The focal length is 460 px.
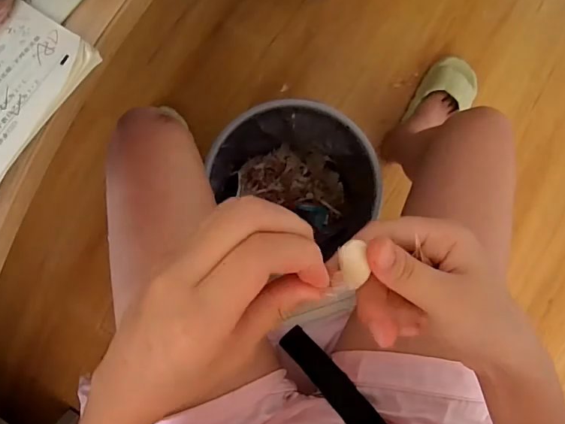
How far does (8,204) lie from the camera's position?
222 millimetres

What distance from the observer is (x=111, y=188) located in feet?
1.504

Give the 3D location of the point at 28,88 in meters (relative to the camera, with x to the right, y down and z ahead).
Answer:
(-0.130, -0.068, 0.208)

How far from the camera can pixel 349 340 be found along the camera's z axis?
0.489 m

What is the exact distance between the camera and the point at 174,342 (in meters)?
0.179

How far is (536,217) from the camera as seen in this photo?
99.0 centimetres

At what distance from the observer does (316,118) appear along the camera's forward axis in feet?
2.343

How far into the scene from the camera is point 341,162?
81.6 centimetres

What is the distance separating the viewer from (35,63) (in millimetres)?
211

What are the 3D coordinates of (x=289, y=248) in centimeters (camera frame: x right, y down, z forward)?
(0.3, 1.5, 18.7)

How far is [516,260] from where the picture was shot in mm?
995
